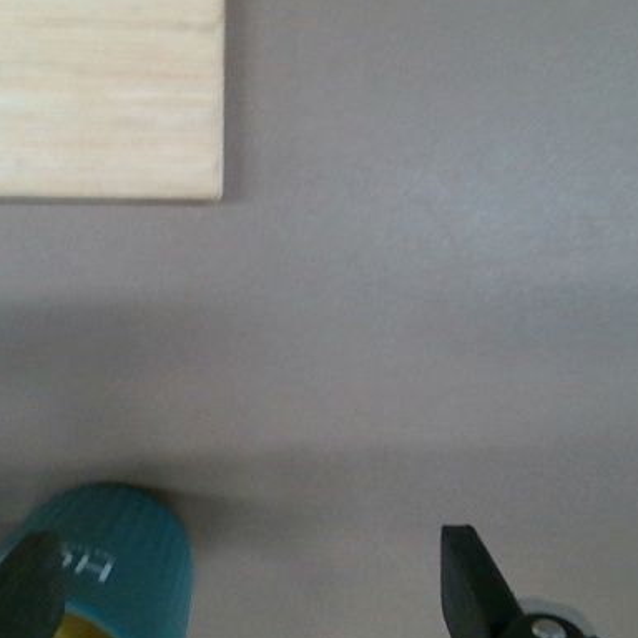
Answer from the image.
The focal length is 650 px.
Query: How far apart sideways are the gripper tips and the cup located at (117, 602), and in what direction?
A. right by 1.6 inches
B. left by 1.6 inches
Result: B. left by 1.6 inches
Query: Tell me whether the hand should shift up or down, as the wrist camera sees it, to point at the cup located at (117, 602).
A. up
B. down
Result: B. down
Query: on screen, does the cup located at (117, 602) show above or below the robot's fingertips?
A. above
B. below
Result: B. below
